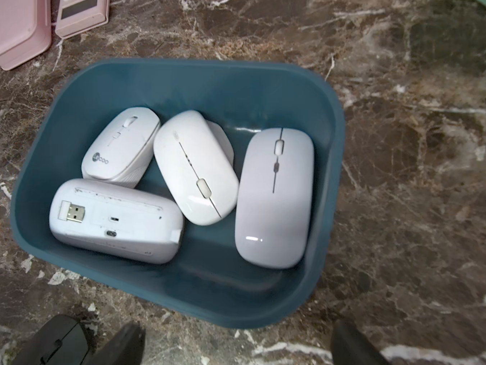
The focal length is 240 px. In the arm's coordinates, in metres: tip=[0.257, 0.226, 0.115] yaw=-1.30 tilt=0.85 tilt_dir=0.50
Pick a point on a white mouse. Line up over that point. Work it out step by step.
White mouse: at (273, 196)
Spot straight below the gripper: (252, 327)
Gap right in the image ≈ 0.011 m
Gap up in the image ≈ 0.082 m
Image right, in the arm's axes = (cos(yaw), sin(yaw)) = (cos(-1.30), sin(-1.30)) = (0.267, -0.964)
Image up, in the arm's axes = (-sin(yaw), cos(yaw)) = (0.964, 0.267)
Move = gap right × image right + gap up × image up = 0.011 × (0.267, -0.964) + 0.082 × (0.964, 0.267) = (0.082, 0.011) m
Target = tip + move = (0.257, 0.226) + (0.082, 0.011) = (0.339, 0.237) m
Distance to move = √(0.082² + 0.011²) = 0.083 m
Lined up to begin with (within 0.02 m)? 0.083 ≥ 0.02, so no
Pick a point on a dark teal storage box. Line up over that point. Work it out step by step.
Dark teal storage box: at (209, 86)
Spot straight below the gripper: (252, 327)
Gap right in the image ≈ -0.037 m
Gap up in the image ≈ 0.170 m
Image right, in the arm's axes = (cos(yaw), sin(yaw)) = (cos(-1.30), sin(-1.30)) = (0.267, -0.964)
Image up, in the arm's axes = (-sin(yaw), cos(yaw)) = (0.964, 0.267)
Move = gap right × image right + gap up × image up = -0.037 × (0.267, -0.964) + 0.170 × (0.964, 0.267) = (0.154, 0.081) m
Target = tip + move = (0.257, 0.226) + (0.154, 0.081) = (0.411, 0.307) m
Distance to move = √(0.154² + 0.081²) = 0.174 m
Lined up to begin with (within 0.02 m)? 0.174 ≥ 0.02, so no
